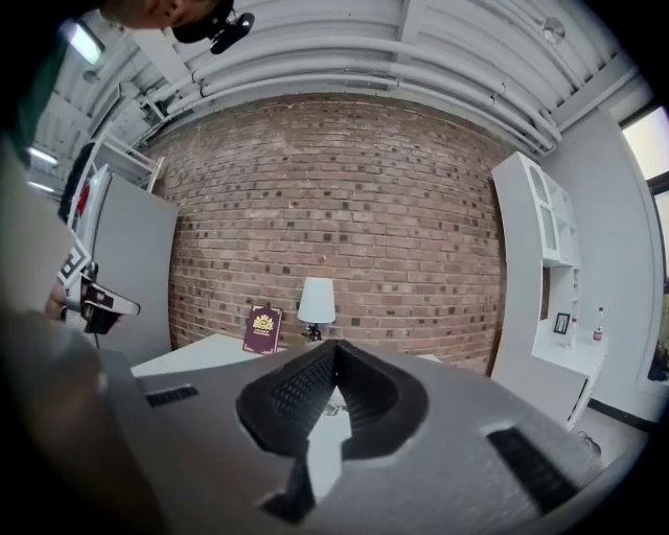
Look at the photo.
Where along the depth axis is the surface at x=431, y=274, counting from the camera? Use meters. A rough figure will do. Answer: Approximately 0.75 m.
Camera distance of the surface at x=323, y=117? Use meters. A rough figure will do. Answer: Approximately 0.85 m.
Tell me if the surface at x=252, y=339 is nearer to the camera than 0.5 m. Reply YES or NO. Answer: NO.
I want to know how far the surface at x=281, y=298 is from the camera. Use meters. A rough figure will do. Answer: Approximately 0.76 m.
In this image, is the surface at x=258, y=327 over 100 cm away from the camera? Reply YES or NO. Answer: NO.
